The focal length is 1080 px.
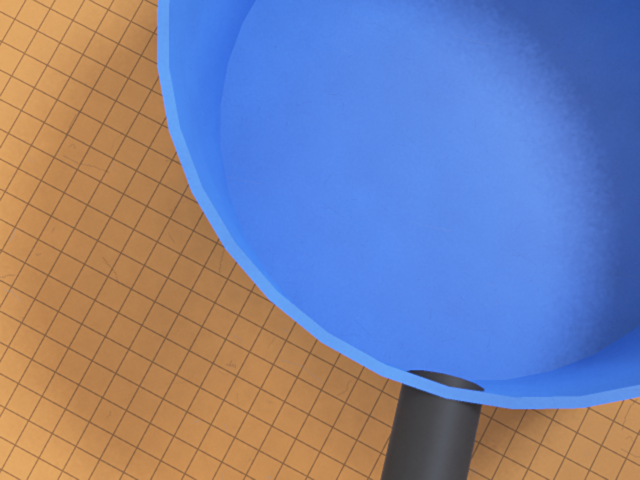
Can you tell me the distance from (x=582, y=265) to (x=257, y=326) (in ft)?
0.39

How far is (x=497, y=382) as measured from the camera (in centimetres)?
36.3

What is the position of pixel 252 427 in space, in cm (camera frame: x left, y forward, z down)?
(2.4, 38.7, 6.7)

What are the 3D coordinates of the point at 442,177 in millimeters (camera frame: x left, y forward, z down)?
(-45, 394, -23)

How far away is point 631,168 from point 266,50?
0.14 m

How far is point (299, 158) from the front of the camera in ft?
1.29

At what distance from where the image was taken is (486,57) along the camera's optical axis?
39.9cm

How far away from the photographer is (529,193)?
1.288 feet

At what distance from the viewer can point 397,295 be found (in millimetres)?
388

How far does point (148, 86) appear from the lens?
15.84 inches

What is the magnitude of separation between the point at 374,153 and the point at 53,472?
0.16 m

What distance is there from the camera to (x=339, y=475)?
38.5cm

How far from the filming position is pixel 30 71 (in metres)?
0.40

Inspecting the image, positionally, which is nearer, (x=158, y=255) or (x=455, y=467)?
(x=455, y=467)

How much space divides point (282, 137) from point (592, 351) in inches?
5.36

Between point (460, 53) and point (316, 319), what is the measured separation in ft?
0.37

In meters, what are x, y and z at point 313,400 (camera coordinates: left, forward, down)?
(0.002, 0.388, 0.058)

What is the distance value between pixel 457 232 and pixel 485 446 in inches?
3.05

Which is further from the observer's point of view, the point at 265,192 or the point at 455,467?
the point at 265,192

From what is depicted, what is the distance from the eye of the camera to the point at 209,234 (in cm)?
39.6

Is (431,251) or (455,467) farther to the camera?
(431,251)
